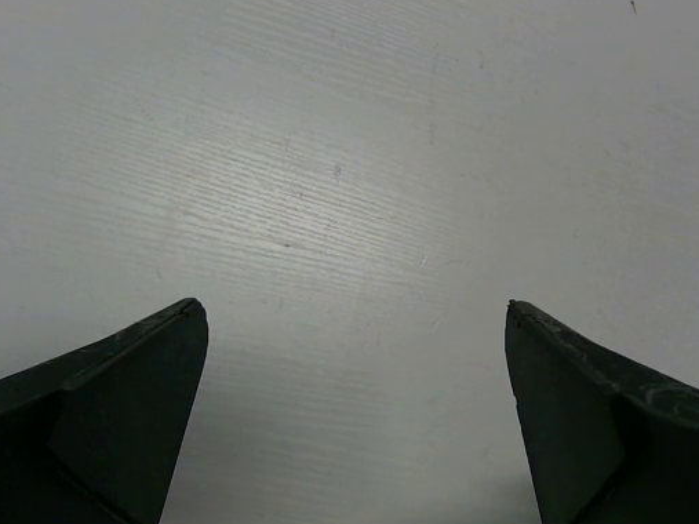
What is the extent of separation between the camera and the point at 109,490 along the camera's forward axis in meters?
0.098

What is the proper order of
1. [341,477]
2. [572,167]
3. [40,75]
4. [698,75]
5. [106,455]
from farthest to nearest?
1. [698,75]
2. [572,167]
3. [341,477]
4. [40,75]
5. [106,455]

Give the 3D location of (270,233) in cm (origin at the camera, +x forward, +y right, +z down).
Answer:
(29.6, -4.2, -1.5)

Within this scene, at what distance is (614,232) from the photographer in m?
0.361

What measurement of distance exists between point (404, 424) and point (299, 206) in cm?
13.8

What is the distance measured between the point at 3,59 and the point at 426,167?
0.225 m

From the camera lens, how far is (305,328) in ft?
0.981

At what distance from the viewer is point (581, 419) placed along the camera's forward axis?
9.4cm

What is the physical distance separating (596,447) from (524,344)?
0.043 metres

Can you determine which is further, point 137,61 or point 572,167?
point 572,167

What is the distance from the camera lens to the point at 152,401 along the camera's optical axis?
11.5 cm

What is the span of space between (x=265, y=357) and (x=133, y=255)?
0.280 feet

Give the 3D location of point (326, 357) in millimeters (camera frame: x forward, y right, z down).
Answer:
(301, -13, 53)

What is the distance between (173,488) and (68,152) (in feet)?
0.576

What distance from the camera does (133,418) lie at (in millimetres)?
106

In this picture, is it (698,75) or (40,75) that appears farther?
(698,75)

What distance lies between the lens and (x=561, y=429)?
4.09 inches

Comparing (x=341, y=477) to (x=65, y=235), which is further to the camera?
(x=341, y=477)

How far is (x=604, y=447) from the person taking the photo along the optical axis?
84mm

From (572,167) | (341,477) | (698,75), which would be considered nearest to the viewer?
(341,477)

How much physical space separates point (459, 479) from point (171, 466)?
23.8 cm

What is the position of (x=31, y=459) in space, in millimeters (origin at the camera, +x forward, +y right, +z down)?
(76, -44, 27)

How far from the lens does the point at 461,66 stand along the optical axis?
0.334 meters
